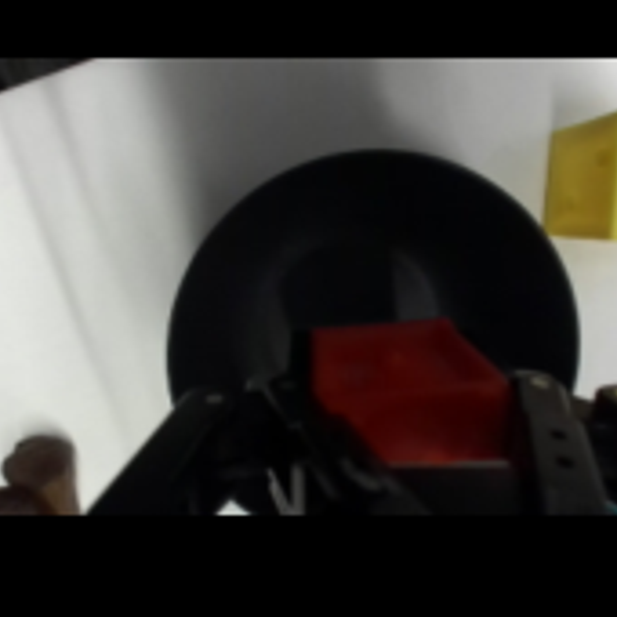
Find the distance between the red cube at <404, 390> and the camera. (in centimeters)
11.3 centimeters
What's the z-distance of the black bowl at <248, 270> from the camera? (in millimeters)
219 millimeters
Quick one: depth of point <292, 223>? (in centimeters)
21.7 centimeters
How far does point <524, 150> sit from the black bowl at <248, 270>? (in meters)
0.162 meters
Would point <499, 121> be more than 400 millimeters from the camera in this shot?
no
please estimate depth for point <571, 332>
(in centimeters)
18.9 centimeters
